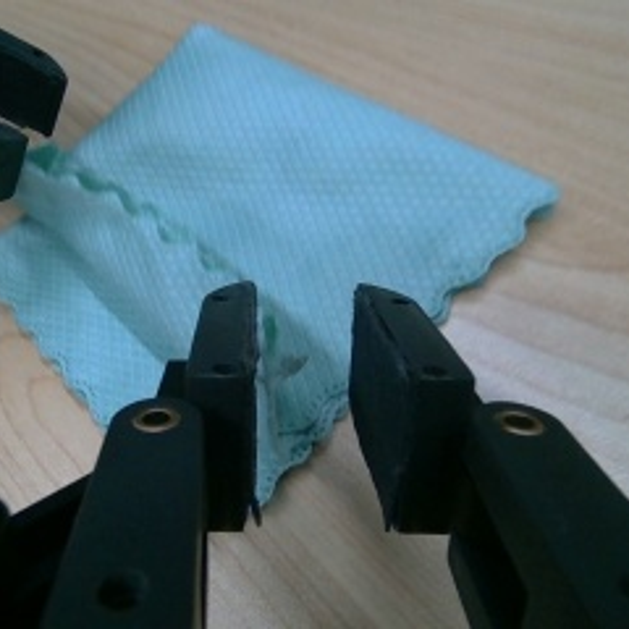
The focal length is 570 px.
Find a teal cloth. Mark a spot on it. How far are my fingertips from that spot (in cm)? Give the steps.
Where the fingertips would meet: at (303, 347), depth ≈ 11.2 cm
Teal cloth: at (250, 176), depth ≈ 17.3 cm
Ahead = object depth - fingertip depth = 17.3 - 11.2 = 6.1 cm
Right of the fingertips ≈ -1.1 cm
Down from the fingertips ≈ -4.8 cm
Distance = sqrt(ahead^2 + right^2 + down^2) = sqrt(6.1^2 + (-1.1)^2 + (-4.8)^2) = 7.8 cm
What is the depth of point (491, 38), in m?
0.191
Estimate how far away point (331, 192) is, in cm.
16.3
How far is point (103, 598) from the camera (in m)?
0.046
